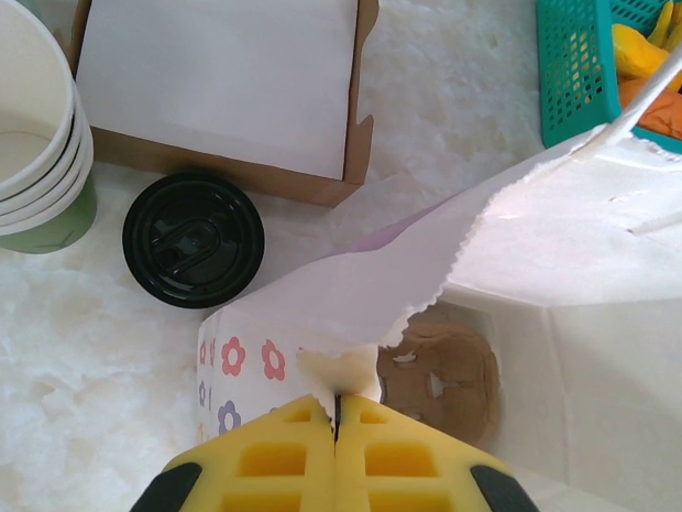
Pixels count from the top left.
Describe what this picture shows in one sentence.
A yellow gripper holds the torn edge of a flower-printed white paper bag on a pale marbled surface, with stacked paper cups, a black-lidded container, a cardboard box and a basket around it.
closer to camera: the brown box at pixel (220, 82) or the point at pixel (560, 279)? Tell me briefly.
Should be the point at pixel (560, 279).
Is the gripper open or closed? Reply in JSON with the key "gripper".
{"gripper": "closed"}
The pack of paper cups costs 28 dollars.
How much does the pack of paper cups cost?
28 dollars
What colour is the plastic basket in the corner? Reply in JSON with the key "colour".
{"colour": "teal green"}
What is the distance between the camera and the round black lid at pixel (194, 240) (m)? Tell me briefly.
0.296 m, roughly.
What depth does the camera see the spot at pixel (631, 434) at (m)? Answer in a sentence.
The depth is 0.238 m.
